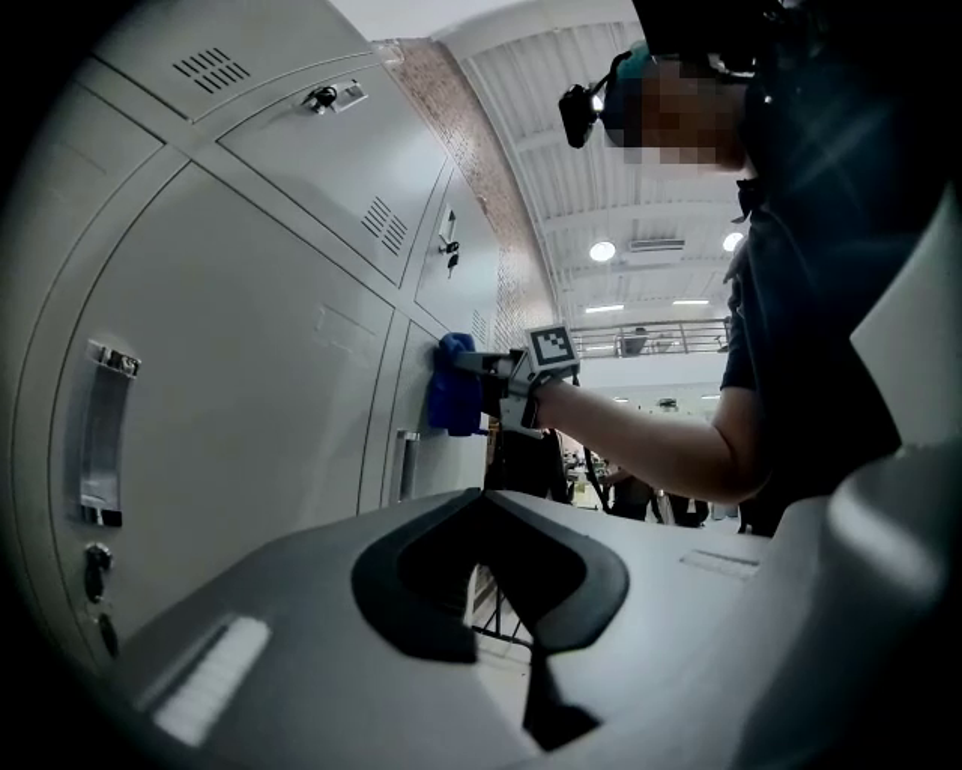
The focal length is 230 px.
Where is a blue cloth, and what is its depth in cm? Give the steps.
Position in the image: (456, 394)
Endpoints: (452, 333), (455, 435)
Apparent size = sqrt((455 - 452)**2 + (435 - 333)**2) = 102 px
Actual size ~ 16.0 cm
Distance from the camera = focal length * actual size / apparent size = 230 * 16.0 / 102 = 36.1 cm
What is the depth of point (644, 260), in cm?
404.6
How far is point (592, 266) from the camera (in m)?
4.504
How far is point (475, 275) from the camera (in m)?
0.493
